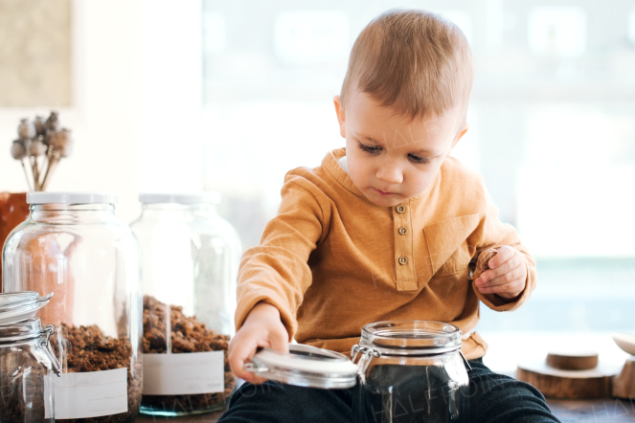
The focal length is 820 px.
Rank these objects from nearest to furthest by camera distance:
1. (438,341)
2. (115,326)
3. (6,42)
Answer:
(438,341) < (115,326) < (6,42)

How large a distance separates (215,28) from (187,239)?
4.10 ft

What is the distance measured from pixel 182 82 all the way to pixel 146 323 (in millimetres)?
1209

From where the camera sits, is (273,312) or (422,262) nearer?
(273,312)

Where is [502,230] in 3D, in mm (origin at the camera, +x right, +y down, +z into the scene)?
(269, 27, 1172)

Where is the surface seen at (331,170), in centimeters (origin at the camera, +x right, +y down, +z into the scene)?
(2, -6, 111)

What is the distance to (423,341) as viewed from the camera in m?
0.84

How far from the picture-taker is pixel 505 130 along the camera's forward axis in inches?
87.6

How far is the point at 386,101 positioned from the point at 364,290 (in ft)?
0.89

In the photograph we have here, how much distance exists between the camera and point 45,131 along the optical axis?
125 centimetres

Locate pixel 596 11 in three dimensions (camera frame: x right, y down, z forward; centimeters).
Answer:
(77, -55, 221)

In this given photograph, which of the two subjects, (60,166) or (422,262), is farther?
(60,166)

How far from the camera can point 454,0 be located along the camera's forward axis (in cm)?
223

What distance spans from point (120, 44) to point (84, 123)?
214 mm

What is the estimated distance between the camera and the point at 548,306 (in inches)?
91.5

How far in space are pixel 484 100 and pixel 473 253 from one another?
1.18 meters

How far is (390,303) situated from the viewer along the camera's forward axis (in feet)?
3.57

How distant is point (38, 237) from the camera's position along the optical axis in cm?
102

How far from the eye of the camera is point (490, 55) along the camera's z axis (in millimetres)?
2226

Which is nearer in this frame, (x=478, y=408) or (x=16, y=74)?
(x=478, y=408)

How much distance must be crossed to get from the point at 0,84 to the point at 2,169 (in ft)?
0.69

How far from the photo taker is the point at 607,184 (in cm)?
223

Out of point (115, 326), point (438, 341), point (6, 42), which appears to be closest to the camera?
point (438, 341)
